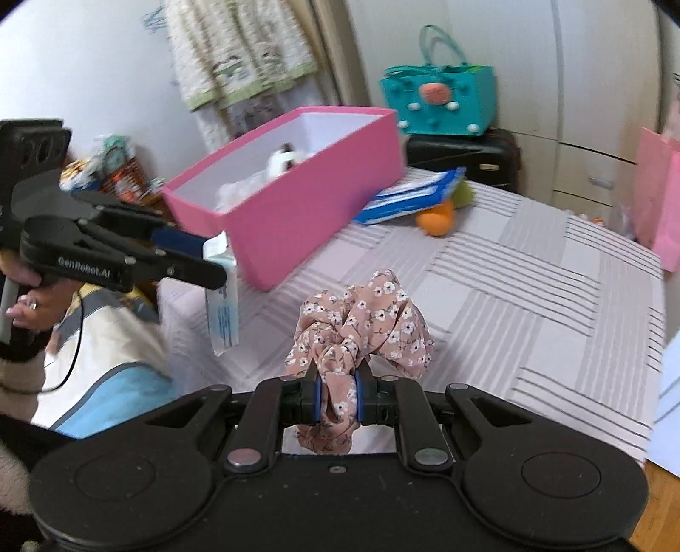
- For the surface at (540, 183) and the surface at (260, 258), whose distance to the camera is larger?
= surface at (540, 183)
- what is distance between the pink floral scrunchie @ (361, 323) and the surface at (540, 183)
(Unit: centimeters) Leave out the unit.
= 113.3
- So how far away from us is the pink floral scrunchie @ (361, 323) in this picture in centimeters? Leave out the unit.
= 14.1
